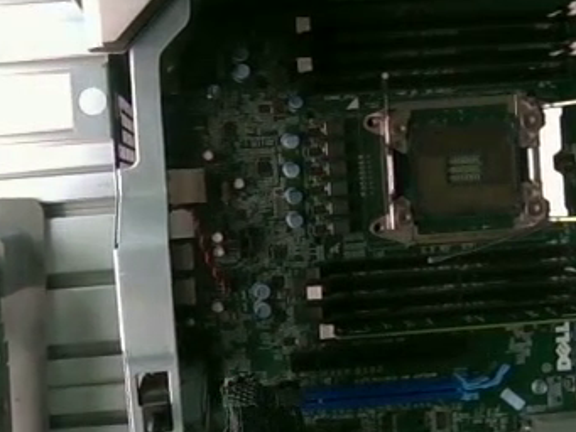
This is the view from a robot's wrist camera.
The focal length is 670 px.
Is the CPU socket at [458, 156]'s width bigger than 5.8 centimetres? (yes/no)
yes
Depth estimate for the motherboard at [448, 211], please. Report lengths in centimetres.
35.2 centimetres
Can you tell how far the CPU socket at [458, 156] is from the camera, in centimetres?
35.1 centimetres
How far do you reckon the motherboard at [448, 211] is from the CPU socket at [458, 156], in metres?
0.030 metres
